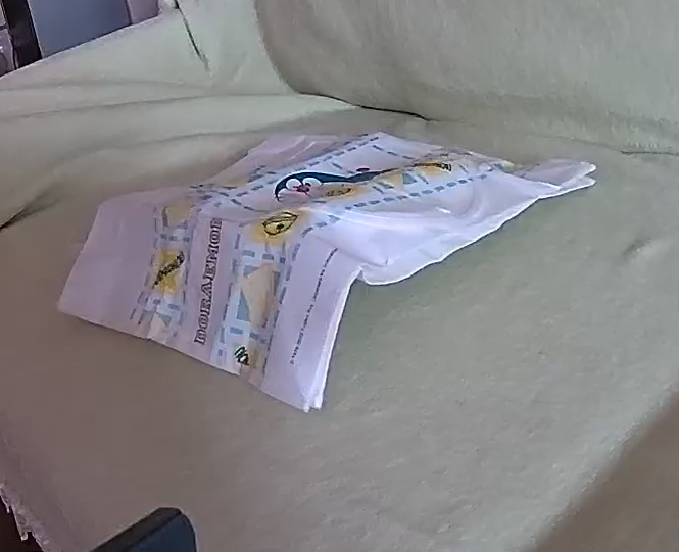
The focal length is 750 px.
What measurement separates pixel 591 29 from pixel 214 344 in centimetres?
41.1

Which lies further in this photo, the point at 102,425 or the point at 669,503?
the point at 102,425

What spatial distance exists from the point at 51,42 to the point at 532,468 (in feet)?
6.685

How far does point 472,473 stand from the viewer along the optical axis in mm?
331

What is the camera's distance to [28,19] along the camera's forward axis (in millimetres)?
1979

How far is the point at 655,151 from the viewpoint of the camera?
1.987ft

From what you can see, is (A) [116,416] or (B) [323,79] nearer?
(A) [116,416]

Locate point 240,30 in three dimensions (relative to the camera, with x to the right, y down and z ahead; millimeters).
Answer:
(-137, -326, 973)

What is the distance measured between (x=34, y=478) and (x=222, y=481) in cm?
15.1

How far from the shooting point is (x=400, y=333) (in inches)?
17.23

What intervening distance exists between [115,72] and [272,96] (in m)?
0.218

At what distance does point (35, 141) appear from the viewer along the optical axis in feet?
2.805

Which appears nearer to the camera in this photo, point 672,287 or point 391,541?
point 391,541

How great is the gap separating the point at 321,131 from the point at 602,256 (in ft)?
1.341

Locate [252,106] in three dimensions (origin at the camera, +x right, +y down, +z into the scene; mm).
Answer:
(-106, -201, 889)

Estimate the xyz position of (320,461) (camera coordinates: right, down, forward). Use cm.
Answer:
(-1.0, 8.8, 35.8)

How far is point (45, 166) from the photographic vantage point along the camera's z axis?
2.783 feet

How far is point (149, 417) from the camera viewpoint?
16.51 inches

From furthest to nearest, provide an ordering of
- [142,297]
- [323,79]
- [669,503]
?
[323,79]
[142,297]
[669,503]

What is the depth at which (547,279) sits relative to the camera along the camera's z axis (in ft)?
1.496

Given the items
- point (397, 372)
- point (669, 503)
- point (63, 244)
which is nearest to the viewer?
point (669, 503)

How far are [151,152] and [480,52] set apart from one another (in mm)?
388

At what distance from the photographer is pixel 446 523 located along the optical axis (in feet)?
1.010
